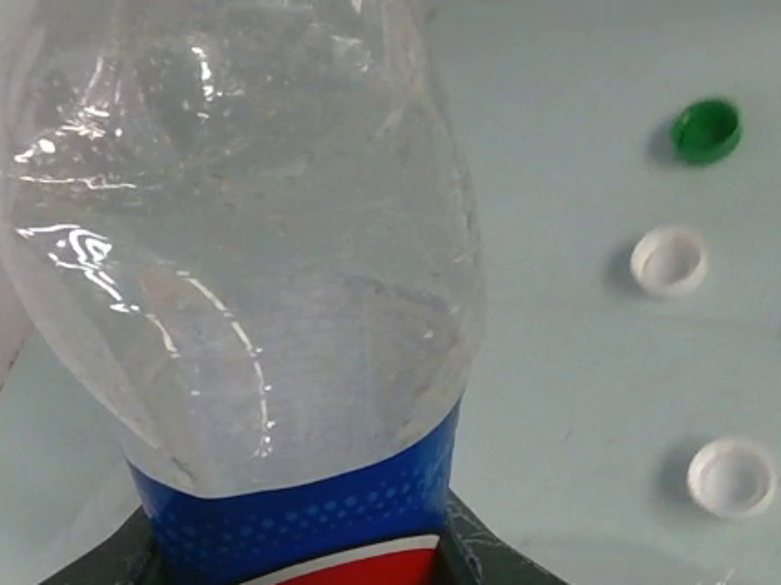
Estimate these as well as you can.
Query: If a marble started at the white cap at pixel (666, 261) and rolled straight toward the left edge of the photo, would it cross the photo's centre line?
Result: yes
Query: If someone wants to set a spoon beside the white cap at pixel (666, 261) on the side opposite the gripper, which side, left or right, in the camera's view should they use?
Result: right
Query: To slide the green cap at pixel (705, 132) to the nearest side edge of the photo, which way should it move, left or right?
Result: right
